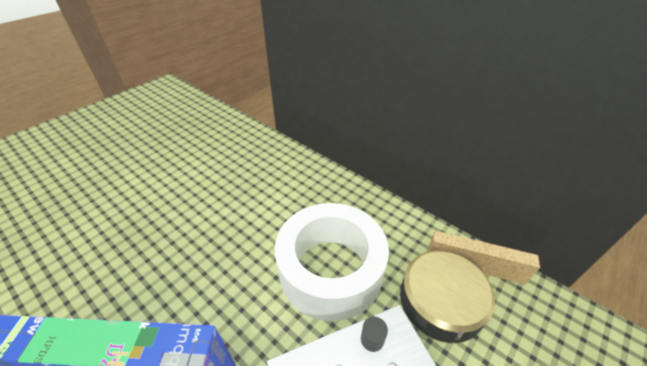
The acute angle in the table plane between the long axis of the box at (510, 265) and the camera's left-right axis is 18°.
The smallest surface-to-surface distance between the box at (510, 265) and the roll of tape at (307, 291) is 5.4 cm.
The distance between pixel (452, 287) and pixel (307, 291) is 14.0 cm.
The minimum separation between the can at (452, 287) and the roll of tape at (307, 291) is 2.0 cm.
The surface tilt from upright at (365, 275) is 90°.
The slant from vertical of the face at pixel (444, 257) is 90°.
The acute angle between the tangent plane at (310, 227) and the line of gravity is 1°.
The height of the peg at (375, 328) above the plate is 2.2 cm.
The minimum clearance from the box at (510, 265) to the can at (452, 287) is 0.6 cm.
